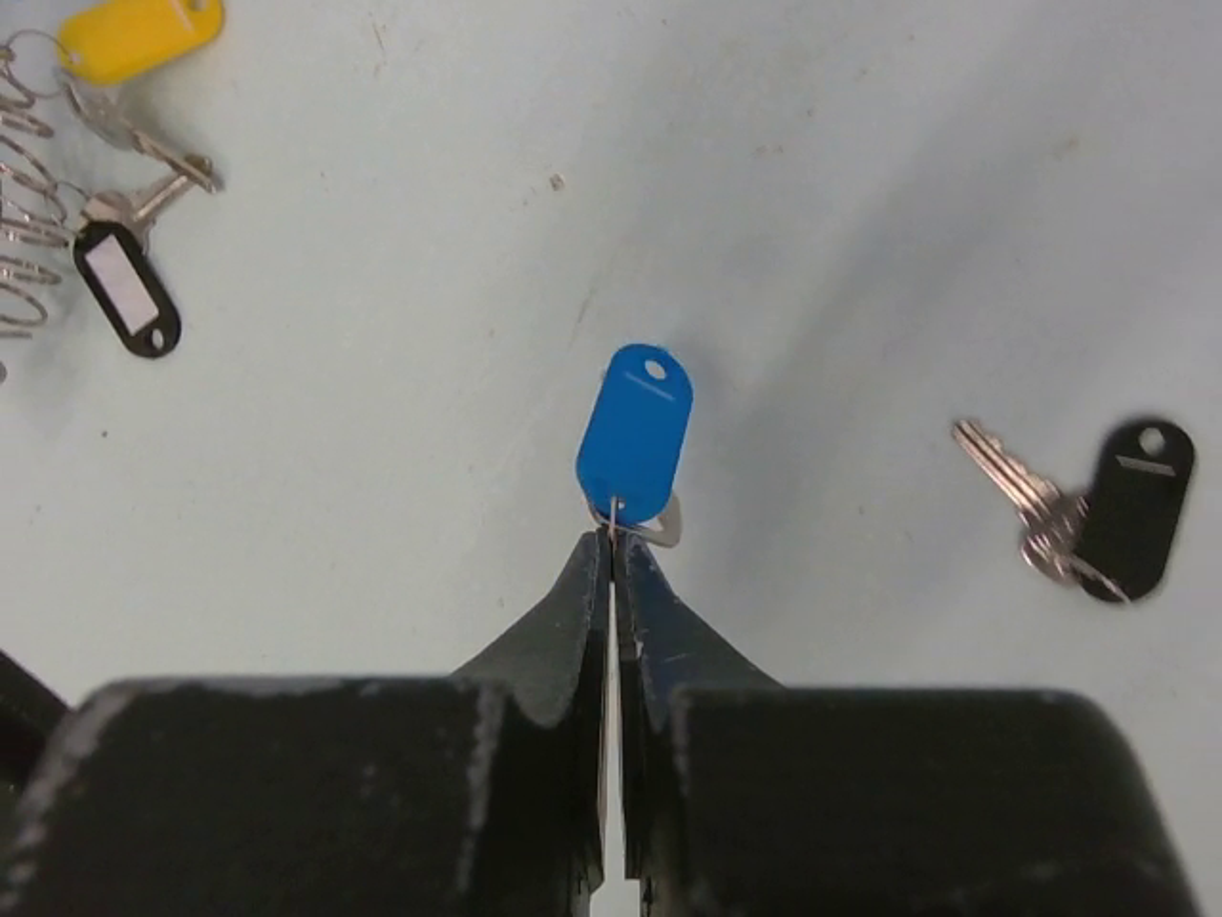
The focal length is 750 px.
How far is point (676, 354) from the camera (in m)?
0.211
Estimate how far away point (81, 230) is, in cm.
24.0
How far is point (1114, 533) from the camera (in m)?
0.189
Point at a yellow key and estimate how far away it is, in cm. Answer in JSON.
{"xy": [117, 39], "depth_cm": 21.8}
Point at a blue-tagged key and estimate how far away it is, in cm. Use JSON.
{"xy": [642, 409], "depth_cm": 16.4}
